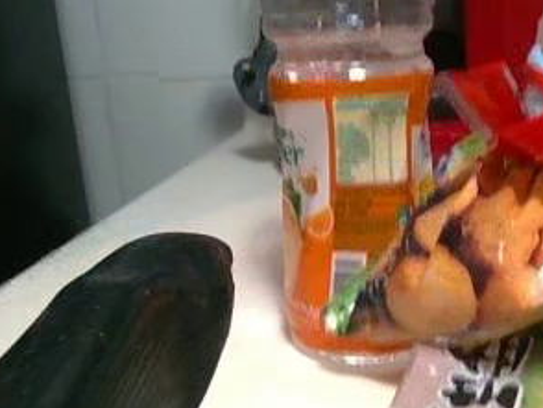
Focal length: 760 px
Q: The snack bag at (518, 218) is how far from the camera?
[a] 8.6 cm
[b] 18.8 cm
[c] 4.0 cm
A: [b]
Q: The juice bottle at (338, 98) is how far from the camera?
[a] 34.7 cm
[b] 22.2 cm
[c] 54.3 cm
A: [b]
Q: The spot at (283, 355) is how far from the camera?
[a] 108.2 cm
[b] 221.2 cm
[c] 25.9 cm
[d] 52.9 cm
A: [c]
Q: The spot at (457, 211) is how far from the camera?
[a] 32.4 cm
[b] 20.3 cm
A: [b]
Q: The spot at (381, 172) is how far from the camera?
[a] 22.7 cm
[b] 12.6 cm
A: [a]
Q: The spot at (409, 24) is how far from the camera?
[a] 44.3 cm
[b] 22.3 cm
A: [b]
